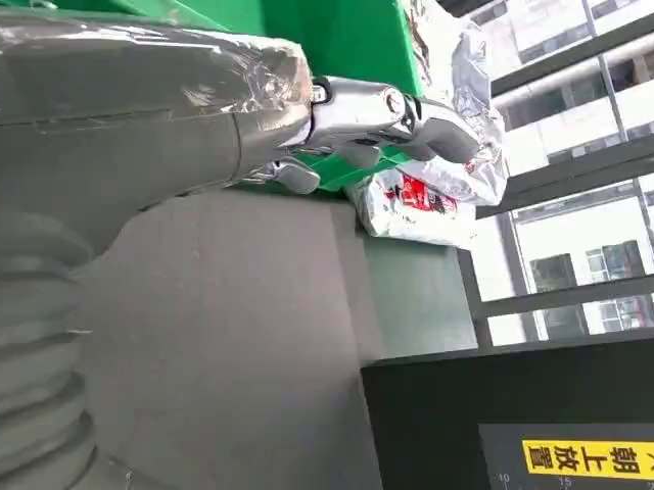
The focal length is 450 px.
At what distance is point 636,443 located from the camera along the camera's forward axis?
0.24 meters

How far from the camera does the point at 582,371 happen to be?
258 millimetres

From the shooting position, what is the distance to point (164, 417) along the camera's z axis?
220mm

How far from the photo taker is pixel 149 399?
0.708 feet

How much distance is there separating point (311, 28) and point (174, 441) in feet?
1.33

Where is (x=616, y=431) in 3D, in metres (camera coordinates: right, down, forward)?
(0.169, 0.109, 0.246)

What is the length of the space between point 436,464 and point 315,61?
0.39 meters

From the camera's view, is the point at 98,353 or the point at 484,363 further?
the point at 484,363

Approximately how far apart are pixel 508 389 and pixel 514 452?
0.04 meters

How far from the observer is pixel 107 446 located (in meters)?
0.20

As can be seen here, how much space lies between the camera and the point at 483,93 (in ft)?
2.05

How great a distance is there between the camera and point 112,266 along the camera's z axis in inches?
8.52

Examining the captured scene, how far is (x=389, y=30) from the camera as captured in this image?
16.20 inches

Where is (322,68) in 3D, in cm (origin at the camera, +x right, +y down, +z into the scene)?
(-0.4, -18.2, 45.8)

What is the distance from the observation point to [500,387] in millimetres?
289

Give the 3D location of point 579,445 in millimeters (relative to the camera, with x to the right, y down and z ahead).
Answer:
(154, 122, 258)

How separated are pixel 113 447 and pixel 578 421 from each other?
0.25 m

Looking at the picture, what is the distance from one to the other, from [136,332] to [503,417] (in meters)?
0.23

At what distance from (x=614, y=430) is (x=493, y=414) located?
72mm
